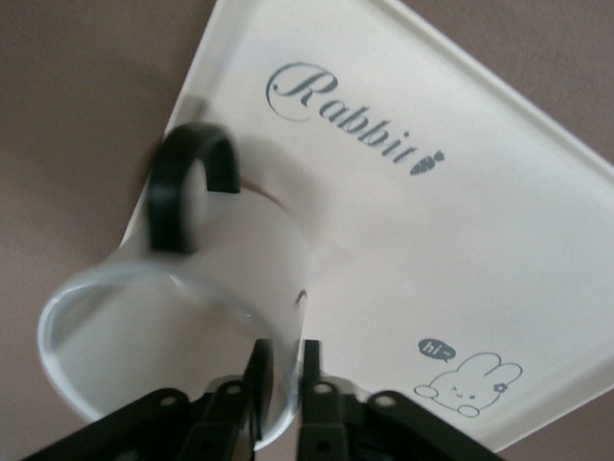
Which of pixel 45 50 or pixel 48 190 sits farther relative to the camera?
pixel 48 190

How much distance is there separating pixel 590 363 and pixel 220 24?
0.29 m

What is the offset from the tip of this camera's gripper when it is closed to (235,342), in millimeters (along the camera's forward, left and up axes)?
(33, 29, 5)

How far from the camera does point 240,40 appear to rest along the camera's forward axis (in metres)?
0.15

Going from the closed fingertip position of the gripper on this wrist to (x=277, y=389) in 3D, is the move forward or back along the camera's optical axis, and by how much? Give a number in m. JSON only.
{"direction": "back", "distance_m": 0.027}

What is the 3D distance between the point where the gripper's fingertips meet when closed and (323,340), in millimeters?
83

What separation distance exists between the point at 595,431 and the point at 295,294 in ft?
0.93

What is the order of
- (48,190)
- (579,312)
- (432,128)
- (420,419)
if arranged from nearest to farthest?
1. (420,419)
2. (432,128)
3. (48,190)
4. (579,312)

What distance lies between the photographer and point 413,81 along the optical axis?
157 mm

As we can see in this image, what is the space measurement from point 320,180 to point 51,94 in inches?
5.15

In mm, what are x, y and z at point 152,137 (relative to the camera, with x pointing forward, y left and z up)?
(178, 76, 47)

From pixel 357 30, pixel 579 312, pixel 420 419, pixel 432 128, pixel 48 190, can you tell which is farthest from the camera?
pixel 579 312

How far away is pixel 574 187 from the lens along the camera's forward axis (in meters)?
0.18

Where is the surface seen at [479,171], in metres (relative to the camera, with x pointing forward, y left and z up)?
(0.177, -0.081, 0.030)

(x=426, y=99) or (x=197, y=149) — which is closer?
(x=197, y=149)

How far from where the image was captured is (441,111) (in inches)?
6.43

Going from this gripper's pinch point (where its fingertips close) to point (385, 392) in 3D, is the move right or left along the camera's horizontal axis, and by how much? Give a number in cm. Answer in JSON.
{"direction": "right", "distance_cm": 3.4}

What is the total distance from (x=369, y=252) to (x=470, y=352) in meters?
0.11

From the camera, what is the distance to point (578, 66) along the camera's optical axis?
0.15 meters

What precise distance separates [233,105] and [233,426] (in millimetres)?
130

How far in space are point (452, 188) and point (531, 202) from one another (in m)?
0.04

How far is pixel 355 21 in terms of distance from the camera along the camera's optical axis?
146mm

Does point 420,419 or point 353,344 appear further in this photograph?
point 353,344

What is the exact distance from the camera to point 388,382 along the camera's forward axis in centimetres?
26.4

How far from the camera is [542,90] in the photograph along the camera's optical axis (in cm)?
15.8

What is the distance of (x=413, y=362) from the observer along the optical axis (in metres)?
0.25

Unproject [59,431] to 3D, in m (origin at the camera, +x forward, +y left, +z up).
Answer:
(0.317, 0.216, -0.170)
